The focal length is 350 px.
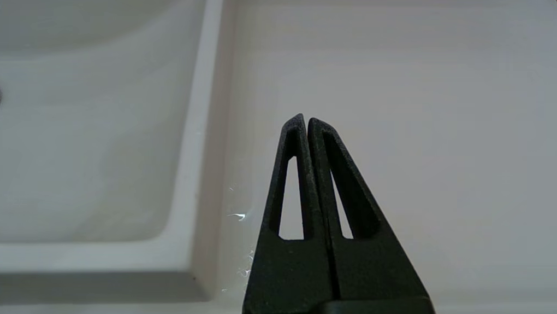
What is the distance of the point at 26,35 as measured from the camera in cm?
40.9

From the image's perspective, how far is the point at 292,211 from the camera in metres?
0.26

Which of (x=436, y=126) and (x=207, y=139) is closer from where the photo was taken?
(x=207, y=139)

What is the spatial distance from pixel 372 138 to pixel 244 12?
0.21 m

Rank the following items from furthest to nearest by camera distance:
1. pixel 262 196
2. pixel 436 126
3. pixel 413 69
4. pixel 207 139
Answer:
pixel 413 69 > pixel 436 126 > pixel 262 196 > pixel 207 139

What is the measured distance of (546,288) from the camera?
23.6 cm

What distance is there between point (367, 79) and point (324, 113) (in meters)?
0.06

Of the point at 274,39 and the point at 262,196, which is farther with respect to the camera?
the point at 274,39

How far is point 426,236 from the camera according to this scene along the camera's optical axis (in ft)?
0.84

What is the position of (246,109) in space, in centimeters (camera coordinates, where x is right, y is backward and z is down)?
(-2.9, -31.7, -4.3)

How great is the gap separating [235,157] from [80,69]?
247mm

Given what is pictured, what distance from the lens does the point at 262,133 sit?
30.4 centimetres

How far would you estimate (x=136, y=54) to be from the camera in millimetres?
396

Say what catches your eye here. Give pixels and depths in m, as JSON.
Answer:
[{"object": "counter", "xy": [413, 71], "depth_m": 0.340}]

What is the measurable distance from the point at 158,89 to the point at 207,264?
8.00 inches

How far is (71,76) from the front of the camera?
40.2cm

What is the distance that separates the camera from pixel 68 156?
34.2cm

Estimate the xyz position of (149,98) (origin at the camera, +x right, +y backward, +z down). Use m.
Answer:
(-0.131, -0.356, -0.059)
